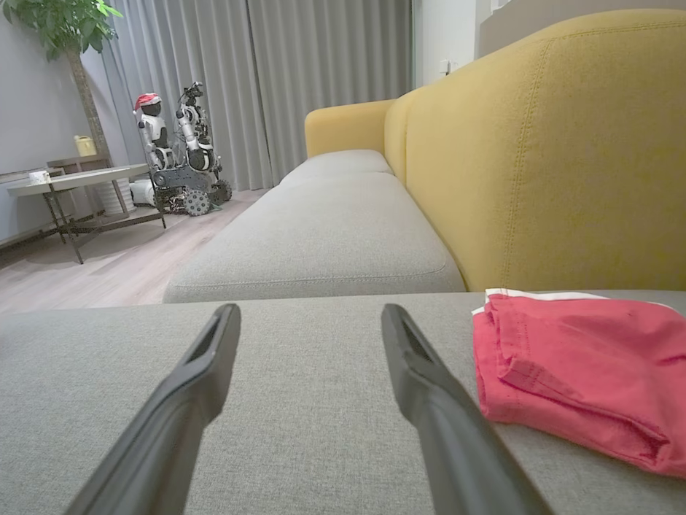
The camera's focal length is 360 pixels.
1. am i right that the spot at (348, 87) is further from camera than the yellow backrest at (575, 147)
yes
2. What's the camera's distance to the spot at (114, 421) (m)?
around 0.254 meters
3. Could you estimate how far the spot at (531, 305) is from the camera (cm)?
around 30.6 centimeters
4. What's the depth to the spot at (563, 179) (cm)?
around 50.0 centimeters
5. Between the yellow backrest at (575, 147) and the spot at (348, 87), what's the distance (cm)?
around 332.6 centimeters
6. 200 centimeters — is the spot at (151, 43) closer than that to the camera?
no
